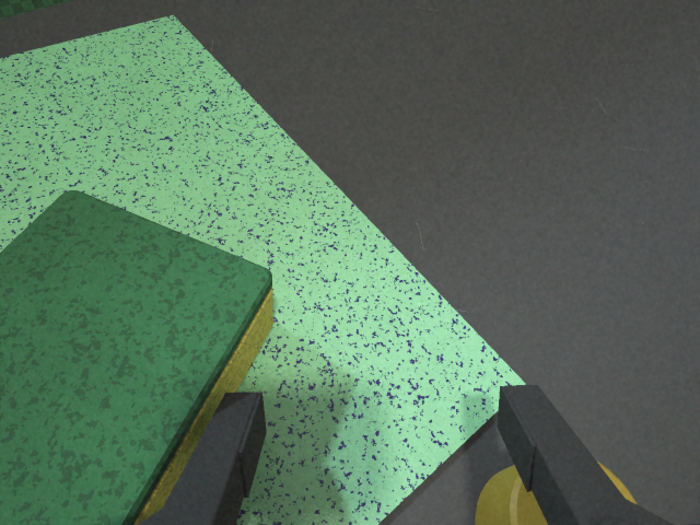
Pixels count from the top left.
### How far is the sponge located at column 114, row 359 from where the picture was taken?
0.118 m.

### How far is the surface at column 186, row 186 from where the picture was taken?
0.196 m.

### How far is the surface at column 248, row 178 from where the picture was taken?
0.203 m.

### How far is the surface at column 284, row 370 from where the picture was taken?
0.157 m.

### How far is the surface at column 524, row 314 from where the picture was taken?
0.185 m.

